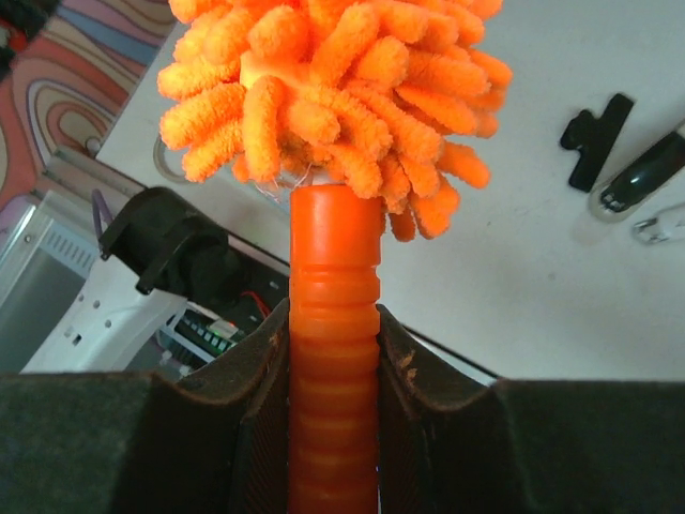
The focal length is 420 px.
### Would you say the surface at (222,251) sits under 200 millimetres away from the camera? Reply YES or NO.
NO

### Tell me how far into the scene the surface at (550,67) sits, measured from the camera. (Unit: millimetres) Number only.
425

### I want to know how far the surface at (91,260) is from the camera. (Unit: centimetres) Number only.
50.6

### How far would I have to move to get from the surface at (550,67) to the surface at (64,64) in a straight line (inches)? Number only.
22.2

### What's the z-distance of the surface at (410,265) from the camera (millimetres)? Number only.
417

